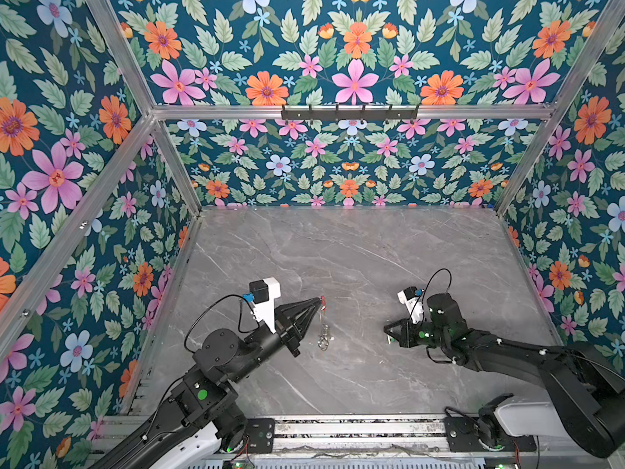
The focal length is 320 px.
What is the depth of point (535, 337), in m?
0.913
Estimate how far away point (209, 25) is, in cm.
78.5
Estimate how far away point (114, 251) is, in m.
0.838
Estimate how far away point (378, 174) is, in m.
1.151
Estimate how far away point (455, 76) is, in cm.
88.4
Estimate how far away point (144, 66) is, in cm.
86.1
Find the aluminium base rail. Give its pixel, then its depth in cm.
(308, 450), 73.7 cm
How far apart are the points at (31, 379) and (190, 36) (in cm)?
82.8
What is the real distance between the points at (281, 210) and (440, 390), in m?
0.802
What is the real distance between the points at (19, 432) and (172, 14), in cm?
92.6
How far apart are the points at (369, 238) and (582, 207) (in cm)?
62.3
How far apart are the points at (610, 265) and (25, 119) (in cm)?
130.8
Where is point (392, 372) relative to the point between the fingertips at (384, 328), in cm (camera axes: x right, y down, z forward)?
1.8, 11.2, -2.4
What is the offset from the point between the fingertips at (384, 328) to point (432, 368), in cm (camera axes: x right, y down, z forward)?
12.5, 10.4, -1.9
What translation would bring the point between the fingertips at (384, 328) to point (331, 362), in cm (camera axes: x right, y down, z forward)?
-14.5, 9.1, -0.8
